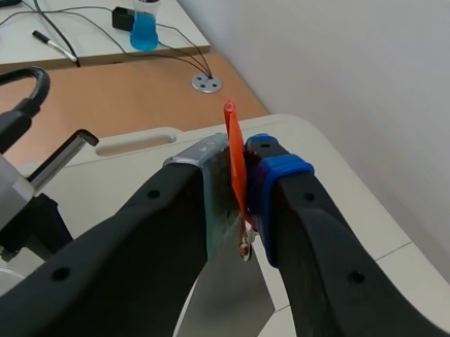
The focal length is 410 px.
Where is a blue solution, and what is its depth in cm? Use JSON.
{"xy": [145, 32], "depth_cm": 98.0}
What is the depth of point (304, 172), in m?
0.101
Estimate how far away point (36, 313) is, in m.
0.055
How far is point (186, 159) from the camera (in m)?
0.106
